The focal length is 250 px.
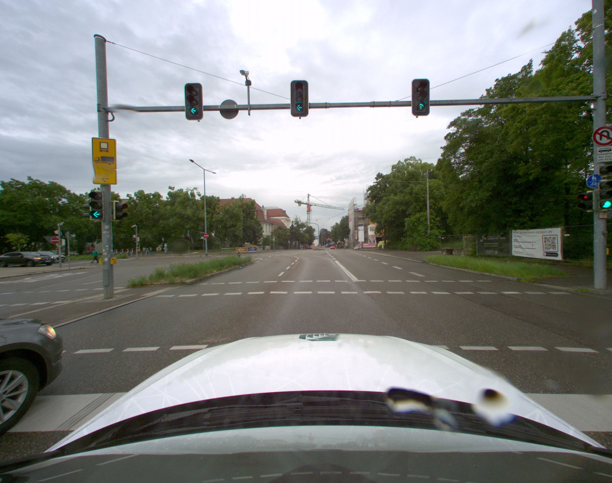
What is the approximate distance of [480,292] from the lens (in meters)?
7.25

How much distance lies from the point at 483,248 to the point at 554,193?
6.09 m

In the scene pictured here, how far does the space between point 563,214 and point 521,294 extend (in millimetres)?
13557

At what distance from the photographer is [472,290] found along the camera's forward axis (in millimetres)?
7495

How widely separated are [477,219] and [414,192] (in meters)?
18.1

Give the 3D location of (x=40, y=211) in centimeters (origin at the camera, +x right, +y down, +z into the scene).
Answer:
(-4577, -506, 4487)

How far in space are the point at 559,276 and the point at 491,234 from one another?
29.1ft

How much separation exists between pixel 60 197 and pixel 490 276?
62476 mm

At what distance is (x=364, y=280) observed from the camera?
9524mm

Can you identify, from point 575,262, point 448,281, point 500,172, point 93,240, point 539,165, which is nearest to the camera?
point 448,281

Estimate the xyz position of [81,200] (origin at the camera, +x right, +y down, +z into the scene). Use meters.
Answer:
(-41.18, -7.46, 47.51)

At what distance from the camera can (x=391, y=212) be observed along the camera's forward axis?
3686 cm

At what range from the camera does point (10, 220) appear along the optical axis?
133ft

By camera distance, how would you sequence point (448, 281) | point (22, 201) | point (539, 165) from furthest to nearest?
point (22, 201) > point (539, 165) > point (448, 281)

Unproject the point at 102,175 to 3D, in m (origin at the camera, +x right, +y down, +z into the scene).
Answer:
(-6.11, -1.98, 7.75)

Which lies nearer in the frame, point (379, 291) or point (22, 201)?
point (379, 291)

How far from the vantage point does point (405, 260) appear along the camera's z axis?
19776mm

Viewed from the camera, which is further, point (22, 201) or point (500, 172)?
point (22, 201)

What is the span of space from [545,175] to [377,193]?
35451 mm

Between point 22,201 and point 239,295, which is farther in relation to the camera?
point 22,201

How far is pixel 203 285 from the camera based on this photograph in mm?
9543

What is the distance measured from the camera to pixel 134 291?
8.71 m

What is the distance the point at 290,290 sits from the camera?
7.89 metres
